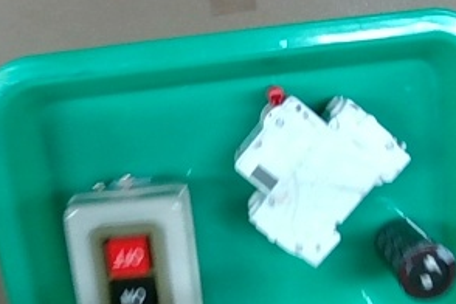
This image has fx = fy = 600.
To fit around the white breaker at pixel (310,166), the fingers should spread 7.6 cm.
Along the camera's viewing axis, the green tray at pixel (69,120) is 31.8 cm out.
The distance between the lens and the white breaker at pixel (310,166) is 29.5 cm.
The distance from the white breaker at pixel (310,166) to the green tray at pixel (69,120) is 13.0 cm.
